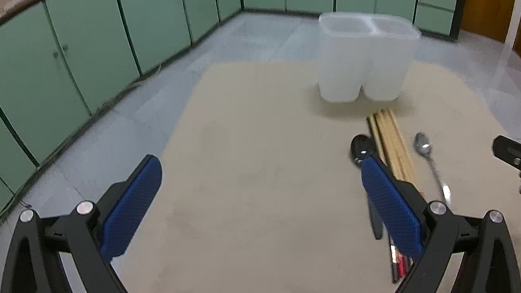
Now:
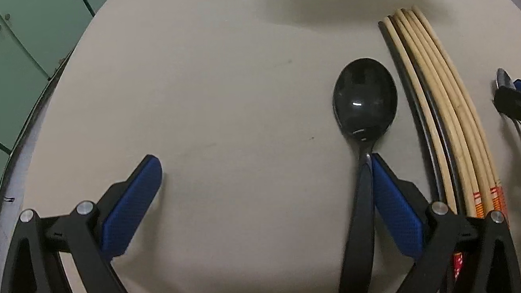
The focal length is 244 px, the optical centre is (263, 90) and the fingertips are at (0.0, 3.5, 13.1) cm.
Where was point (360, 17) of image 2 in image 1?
[359, 114]
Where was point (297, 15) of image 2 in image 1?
[325, 111]
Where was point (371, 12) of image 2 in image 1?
[365, 111]
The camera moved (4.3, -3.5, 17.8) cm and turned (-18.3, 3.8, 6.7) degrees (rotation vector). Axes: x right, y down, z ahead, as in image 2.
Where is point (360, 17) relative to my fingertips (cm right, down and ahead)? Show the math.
Same point in image 1: (359, 114)
Lens distortion: too large to triangulate
Depth by eye ~ 18.0 cm
Right of the camera ~ 7.9 cm
Down from the camera ~ -5.9 cm
Offset = (right, down, depth) - fingertips = (7.9, -5.9, 18.0) - (0.0, 3.5, 13.1) = (7.9, -9.4, 4.9) cm
Between the fingers? no
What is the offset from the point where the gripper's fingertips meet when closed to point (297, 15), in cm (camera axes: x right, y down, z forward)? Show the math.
Same point in image 1: (325, 111)
Lens distortion: too large to triangulate
Depth by eye ~ 18.7 cm
Right of the camera ~ 2.7 cm
Down from the camera ~ -6.0 cm
Offset = (right, down, depth) - fingertips = (2.7, -6.0, 18.7) - (0.0, 3.5, 13.1) = (2.7, -9.5, 5.6) cm
Between the fingers? no
